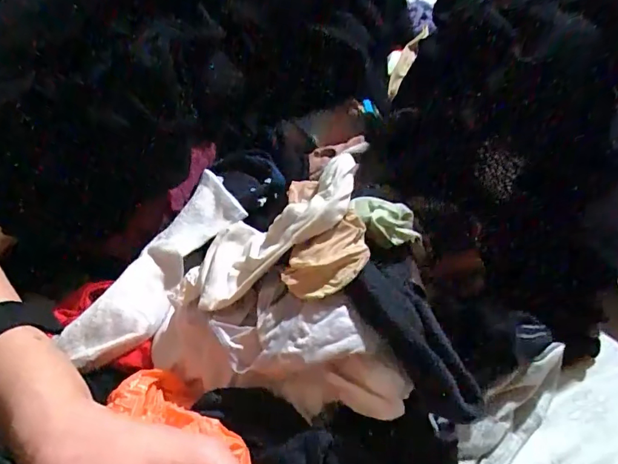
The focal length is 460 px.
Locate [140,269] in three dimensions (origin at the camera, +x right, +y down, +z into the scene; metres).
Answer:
(-0.143, 0.032, 0.379)

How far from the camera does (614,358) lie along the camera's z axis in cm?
42.6

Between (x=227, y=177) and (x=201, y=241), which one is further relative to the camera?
(x=227, y=177)

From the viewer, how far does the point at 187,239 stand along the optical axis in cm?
38.8

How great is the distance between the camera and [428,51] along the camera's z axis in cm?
50.0

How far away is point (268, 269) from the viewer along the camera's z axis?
1.100 feet

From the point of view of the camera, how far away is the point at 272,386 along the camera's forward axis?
34.1 cm

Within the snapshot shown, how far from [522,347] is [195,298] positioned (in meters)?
0.26

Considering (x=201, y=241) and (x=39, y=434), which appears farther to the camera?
(x=201, y=241)

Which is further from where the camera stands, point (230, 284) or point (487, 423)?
point (487, 423)

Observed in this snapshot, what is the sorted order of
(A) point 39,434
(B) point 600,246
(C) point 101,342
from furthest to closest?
1. (B) point 600,246
2. (C) point 101,342
3. (A) point 39,434

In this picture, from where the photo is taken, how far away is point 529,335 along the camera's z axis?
0.38m

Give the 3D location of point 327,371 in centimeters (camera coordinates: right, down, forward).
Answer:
(1.2, 9.9, 32.7)

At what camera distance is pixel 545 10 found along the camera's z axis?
1.259ft

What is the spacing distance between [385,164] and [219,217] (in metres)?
0.20

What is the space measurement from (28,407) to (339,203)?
0.724 ft

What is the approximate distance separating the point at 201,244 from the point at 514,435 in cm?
29.7

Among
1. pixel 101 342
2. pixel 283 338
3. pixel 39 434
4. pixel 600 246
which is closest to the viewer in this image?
pixel 39 434

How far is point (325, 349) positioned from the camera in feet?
1.03

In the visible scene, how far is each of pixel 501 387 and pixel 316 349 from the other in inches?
6.40

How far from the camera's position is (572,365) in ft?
1.39

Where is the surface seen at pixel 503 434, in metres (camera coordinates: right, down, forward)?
(0.153, 0.160, 0.376)

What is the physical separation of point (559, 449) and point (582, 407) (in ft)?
0.14
